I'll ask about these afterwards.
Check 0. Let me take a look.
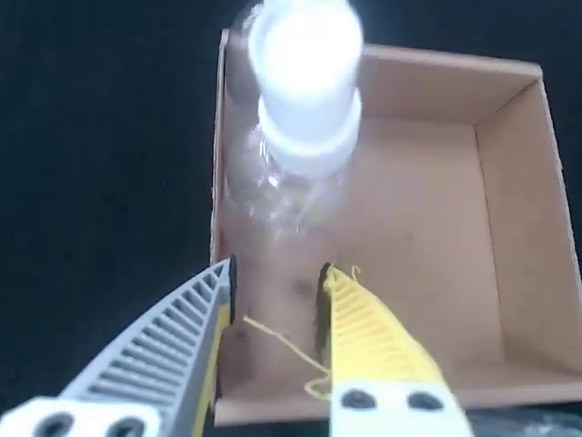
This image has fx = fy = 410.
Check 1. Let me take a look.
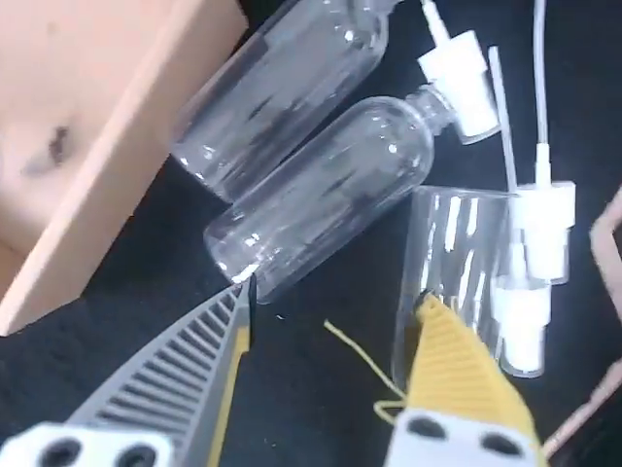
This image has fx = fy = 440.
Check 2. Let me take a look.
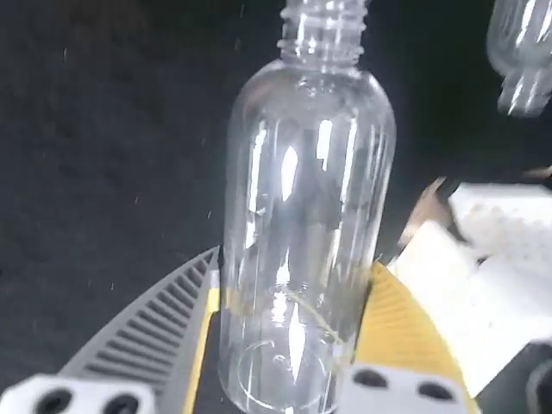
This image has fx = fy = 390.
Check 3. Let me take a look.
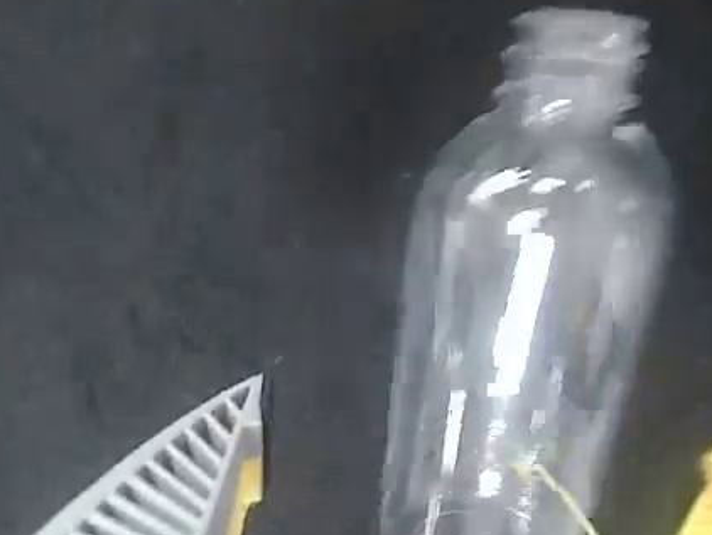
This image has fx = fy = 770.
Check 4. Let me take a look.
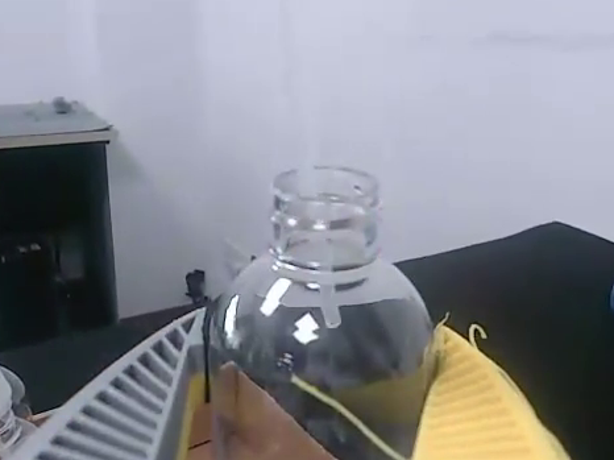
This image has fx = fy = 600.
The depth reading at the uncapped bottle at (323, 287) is 10.2 cm.
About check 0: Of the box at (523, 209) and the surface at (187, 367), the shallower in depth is the surface at (187, 367).
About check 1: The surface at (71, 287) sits 20.0 cm from the camera.
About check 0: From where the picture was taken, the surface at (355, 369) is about 9.1 cm away.
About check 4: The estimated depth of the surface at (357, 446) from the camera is 10.4 cm.
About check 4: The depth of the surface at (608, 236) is 77.6 cm.
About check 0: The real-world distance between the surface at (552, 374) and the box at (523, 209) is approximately 7.7 cm.
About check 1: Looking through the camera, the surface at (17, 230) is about 22.2 cm away.
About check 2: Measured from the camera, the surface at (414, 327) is 9.5 cm away.
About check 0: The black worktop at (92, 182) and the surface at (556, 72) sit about 29.6 cm from each other.
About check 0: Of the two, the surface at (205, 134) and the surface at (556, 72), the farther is the surface at (556, 72).
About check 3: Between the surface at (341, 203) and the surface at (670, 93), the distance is 6.3 cm.
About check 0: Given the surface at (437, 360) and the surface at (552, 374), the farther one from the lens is the surface at (437, 360).
